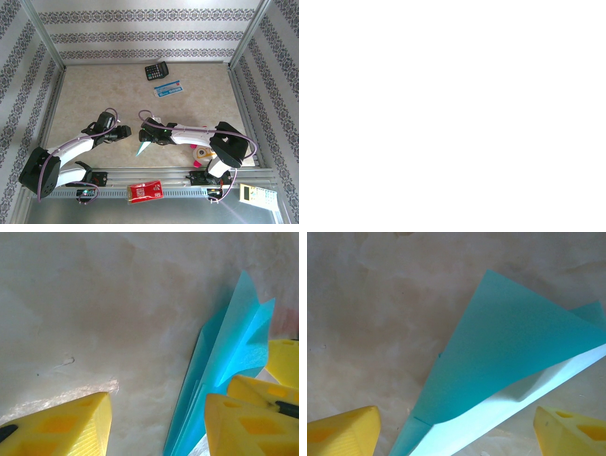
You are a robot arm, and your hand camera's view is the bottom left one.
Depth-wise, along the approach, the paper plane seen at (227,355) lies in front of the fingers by 10.0 centimetres.
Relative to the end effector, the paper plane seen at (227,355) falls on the right.
